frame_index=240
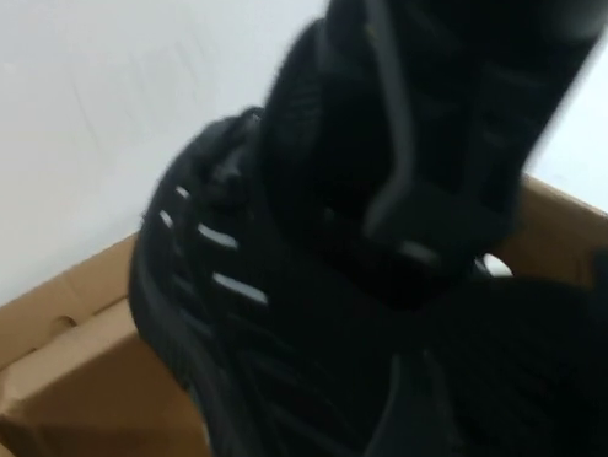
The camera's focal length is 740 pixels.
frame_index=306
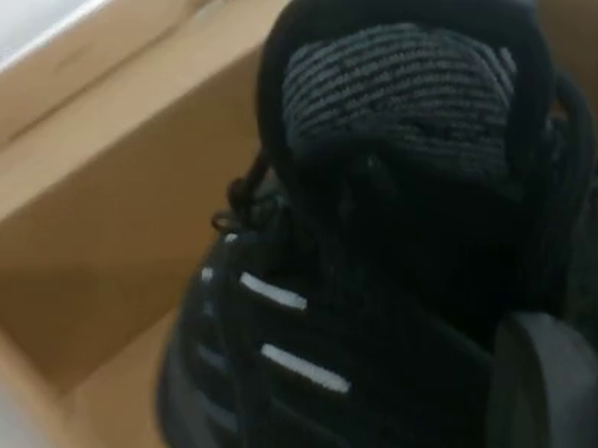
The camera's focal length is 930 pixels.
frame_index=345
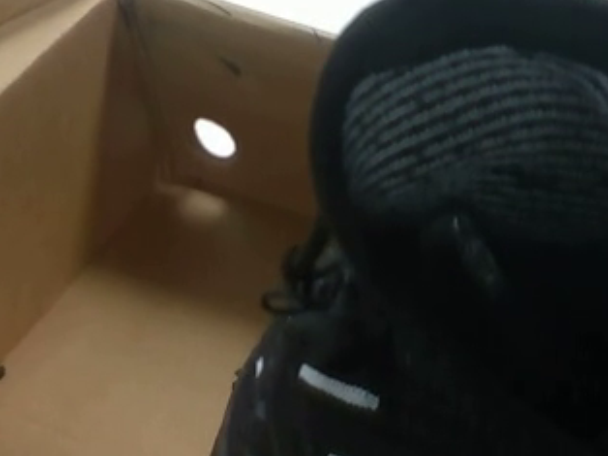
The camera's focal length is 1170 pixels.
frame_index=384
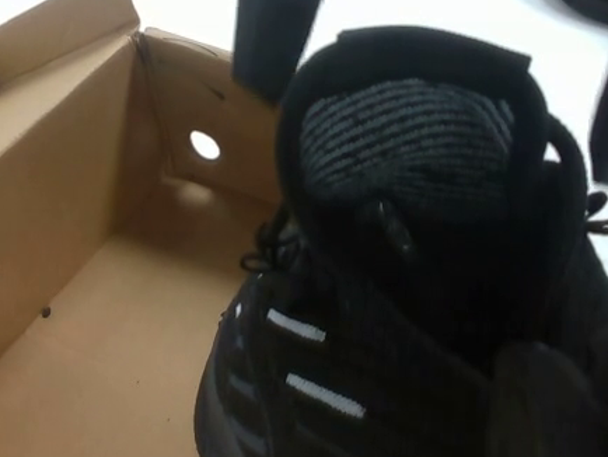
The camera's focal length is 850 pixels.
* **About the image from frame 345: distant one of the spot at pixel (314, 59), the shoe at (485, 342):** the spot at pixel (314, 59)
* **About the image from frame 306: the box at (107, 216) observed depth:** 0.434 meters
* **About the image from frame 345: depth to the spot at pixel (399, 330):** 0.155 meters
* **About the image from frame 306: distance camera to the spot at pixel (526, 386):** 0.095 meters
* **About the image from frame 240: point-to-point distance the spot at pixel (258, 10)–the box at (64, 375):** 0.415 meters
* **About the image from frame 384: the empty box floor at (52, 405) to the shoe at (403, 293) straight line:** 0.389 meters
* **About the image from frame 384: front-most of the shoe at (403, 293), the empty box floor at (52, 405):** the shoe
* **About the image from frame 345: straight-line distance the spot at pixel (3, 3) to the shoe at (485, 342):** 0.494 meters
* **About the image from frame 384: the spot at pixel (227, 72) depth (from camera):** 0.525 meters
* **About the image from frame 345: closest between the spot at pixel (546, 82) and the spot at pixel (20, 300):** the spot at pixel (546, 82)
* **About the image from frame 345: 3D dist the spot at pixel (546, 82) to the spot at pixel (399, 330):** 0.037 meters
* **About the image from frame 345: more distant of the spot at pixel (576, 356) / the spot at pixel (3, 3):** the spot at pixel (3, 3)
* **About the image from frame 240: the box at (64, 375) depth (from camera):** 0.384 meters
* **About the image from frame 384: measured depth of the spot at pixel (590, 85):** 0.676 meters
